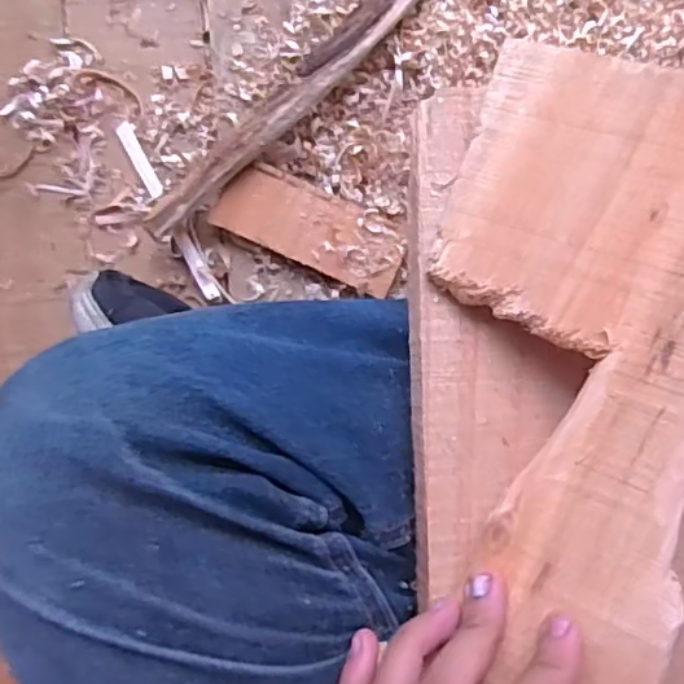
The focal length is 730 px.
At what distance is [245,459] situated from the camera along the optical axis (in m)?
0.261

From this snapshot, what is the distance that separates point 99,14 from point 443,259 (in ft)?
1.006

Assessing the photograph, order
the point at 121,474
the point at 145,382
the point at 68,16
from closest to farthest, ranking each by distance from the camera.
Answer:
the point at 121,474 < the point at 145,382 < the point at 68,16

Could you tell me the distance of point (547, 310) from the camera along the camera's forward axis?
0.261 metres

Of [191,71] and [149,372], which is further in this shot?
[191,71]

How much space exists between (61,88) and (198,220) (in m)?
0.110

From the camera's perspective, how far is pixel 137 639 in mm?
264

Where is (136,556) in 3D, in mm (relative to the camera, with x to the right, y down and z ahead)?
(-66, 70, 259)

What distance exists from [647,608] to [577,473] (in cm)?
4.7

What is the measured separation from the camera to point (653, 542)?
234 millimetres

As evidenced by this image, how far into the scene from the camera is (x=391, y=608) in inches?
11.40

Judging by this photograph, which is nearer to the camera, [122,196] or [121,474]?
[121,474]

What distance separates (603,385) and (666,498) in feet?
0.139

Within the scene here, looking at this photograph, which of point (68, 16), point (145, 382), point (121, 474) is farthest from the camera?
point (68, 16)

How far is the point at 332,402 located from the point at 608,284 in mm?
115

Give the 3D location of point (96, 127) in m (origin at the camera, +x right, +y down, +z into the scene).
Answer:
(-0.146, -0.133, 0.466)

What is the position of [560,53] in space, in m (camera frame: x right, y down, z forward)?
(0.085, -0.111, 0.267)

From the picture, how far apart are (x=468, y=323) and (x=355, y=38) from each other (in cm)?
23.7

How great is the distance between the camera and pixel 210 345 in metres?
0.295

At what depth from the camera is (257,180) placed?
1.483 ft

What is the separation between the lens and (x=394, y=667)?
0.816 ft

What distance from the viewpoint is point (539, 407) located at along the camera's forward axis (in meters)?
0.285
